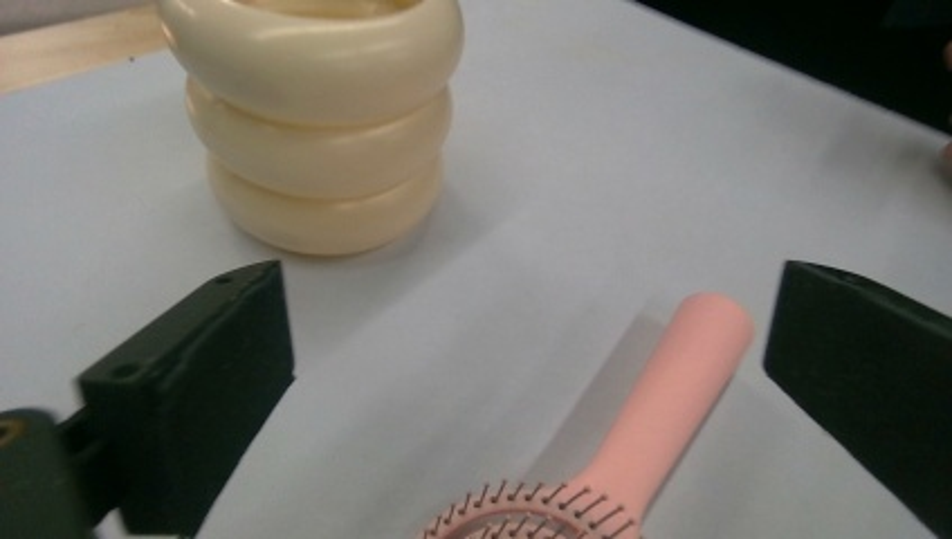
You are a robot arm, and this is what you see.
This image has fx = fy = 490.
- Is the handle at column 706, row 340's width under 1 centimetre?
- No.
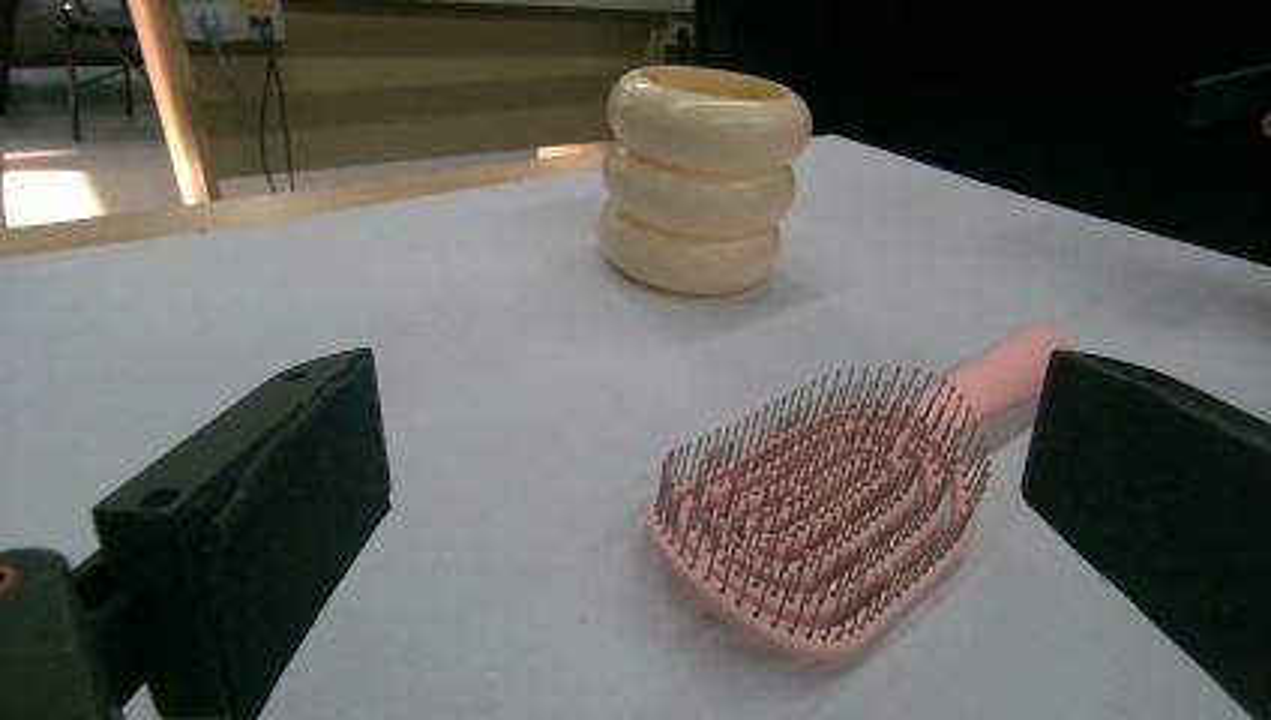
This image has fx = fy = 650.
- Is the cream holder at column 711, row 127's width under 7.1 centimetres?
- No.
